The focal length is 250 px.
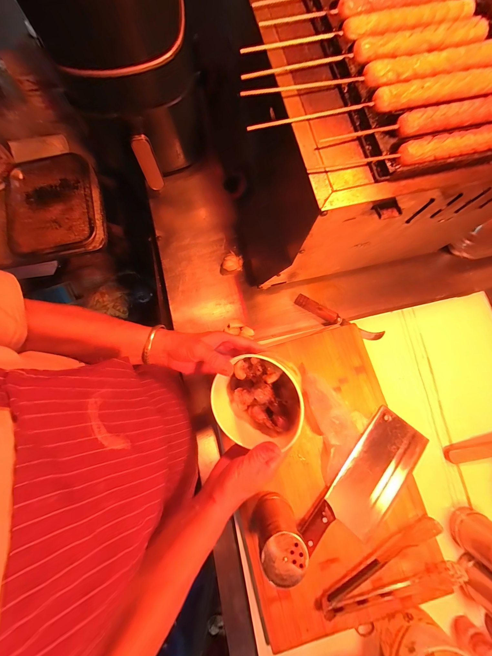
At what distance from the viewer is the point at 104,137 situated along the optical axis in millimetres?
553

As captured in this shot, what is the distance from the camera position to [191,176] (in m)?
0.575

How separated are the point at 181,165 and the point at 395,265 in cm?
53.4

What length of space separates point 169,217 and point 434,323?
0.602m

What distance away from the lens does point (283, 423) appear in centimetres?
32.6

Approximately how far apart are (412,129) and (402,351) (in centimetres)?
38.1

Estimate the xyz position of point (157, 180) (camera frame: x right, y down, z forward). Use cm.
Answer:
(-18.3, -30.7, 49.7)

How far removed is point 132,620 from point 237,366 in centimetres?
26.8

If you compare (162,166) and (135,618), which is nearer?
(135,618)

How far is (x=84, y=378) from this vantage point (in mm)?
238

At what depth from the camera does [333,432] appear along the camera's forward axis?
427mm

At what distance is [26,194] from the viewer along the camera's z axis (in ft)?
1.784

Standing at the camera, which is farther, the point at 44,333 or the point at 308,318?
the point at 308,318

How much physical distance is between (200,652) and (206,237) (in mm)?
1307

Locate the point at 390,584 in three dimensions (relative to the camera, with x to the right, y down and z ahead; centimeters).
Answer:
(22.9, 40.5, 43.3)

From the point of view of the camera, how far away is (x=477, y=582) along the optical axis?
0.426 metres

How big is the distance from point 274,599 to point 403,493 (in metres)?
0.271

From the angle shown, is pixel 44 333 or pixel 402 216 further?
pixel 402 216

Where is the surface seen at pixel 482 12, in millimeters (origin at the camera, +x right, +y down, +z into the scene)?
(288, -386, 291)

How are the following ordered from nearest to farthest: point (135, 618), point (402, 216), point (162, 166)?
point (135, 618) < point (402, 216) < point (162, 166)

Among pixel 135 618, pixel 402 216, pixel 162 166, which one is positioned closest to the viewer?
pixel 135 618

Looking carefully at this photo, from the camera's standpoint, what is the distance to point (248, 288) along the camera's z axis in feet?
1.767

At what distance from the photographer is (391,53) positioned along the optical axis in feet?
0.917
